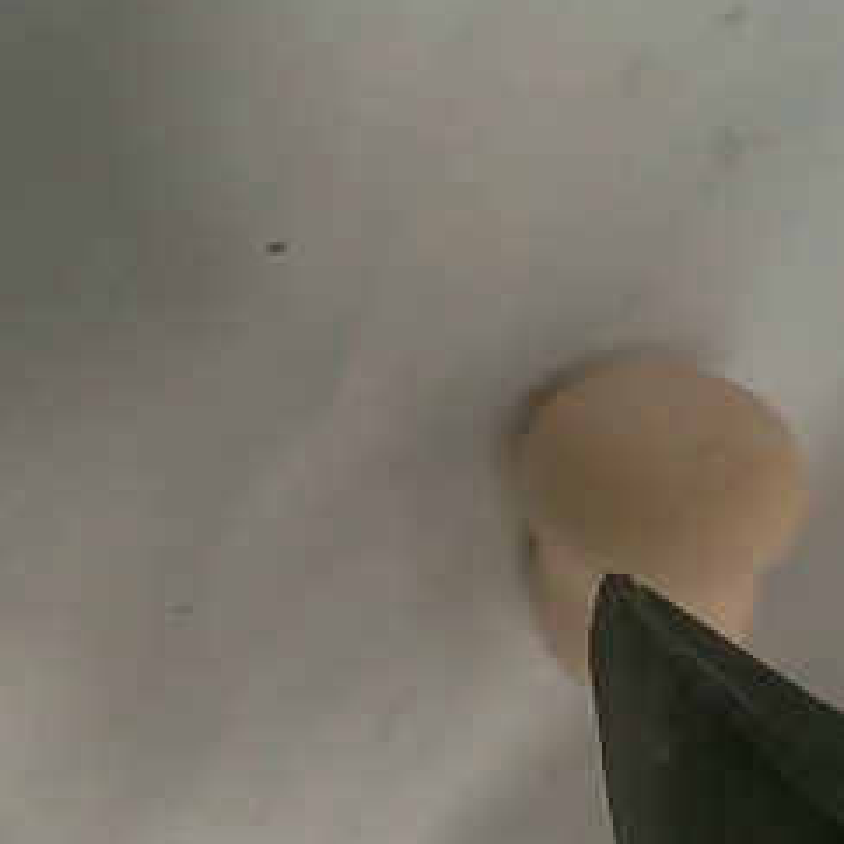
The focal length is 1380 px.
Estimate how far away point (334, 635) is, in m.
0.21
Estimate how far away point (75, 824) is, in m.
0.20
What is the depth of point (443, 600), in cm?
21.4
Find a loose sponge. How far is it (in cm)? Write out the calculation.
Location: (656, 488)
Edge pixels: (524, 531), (808, 470)
Apparent size = sqrt((808 - 524)**2 + (531 - 470)**2) = 290 px
True size ~ 4.2 cm
Distance = focal length * true size / apparent size = 1380 * 4.2 / 290 = 20.0 cm
